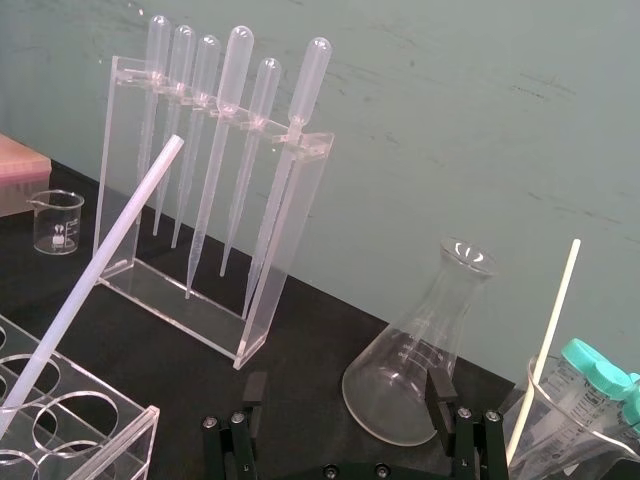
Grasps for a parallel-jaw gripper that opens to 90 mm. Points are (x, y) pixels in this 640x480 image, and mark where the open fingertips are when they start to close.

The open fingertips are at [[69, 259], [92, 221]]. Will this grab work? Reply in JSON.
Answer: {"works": false, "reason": "slips"}

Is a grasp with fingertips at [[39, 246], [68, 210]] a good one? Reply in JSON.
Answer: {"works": true}

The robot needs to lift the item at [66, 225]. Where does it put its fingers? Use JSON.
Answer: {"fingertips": [[13, 225], [95, 228]]}

